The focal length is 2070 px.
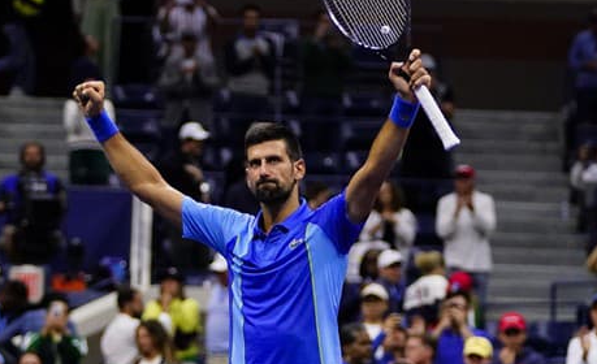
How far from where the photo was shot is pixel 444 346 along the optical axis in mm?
14218

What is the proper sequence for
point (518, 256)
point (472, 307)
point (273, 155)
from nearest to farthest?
point (273, 155) < point (472, 307) < point (518, 256)

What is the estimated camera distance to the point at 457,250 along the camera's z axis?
17.2 m

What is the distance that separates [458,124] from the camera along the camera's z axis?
22509 millimetres

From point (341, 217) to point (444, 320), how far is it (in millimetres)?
7017

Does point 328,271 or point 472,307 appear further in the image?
point 472,307

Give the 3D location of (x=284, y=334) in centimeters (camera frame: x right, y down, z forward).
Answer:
(-5, 55, 744)

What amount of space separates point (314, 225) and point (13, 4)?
15523 mm

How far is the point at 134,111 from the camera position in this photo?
20.7m

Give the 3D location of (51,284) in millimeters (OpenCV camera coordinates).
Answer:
(-2114, 873, 17677)

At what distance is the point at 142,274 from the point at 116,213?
0.71 m

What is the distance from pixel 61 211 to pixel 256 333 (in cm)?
1016

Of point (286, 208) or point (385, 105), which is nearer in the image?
point (286, 208)

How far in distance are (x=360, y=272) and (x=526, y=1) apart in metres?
9.47

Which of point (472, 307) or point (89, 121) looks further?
point (472, 307)

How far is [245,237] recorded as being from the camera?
7.66 m

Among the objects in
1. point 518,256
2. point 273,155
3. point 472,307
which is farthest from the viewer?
point 518,256

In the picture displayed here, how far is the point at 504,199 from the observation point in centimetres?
2130

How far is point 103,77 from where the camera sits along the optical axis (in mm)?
21482

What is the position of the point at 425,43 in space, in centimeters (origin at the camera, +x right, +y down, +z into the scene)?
(146, -158, 2365)

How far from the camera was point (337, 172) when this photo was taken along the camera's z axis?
1955cm

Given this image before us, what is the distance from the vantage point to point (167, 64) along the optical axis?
20000 mm

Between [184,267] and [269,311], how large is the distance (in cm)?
1029
